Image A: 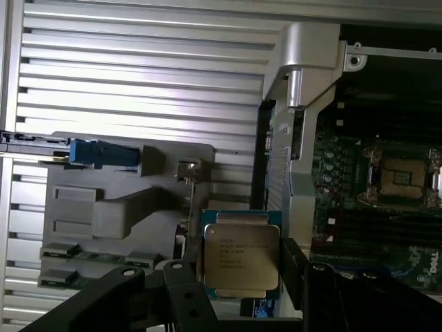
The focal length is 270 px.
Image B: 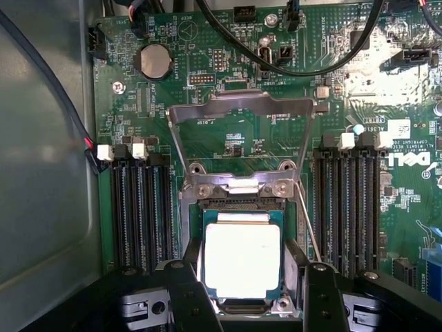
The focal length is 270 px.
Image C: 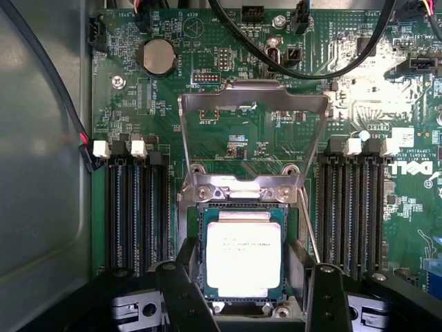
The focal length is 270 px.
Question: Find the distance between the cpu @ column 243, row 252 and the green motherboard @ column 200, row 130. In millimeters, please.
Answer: Around 75 mm.

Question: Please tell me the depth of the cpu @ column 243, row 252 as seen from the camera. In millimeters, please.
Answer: Around 154 mm.

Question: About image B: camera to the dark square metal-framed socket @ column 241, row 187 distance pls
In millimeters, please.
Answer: Around 162 mm.

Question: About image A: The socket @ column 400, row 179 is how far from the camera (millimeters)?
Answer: Around 325 mm.

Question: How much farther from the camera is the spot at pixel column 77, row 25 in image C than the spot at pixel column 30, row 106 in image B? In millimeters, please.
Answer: 30 mm.

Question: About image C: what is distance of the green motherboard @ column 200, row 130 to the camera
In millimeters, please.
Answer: Around 161 mm.

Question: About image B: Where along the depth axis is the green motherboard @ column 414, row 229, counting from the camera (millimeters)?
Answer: Around 163 mm.

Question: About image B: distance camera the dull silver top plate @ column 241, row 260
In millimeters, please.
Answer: Around 140 mm.

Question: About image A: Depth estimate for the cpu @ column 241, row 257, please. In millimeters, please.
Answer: Around 137 mm.

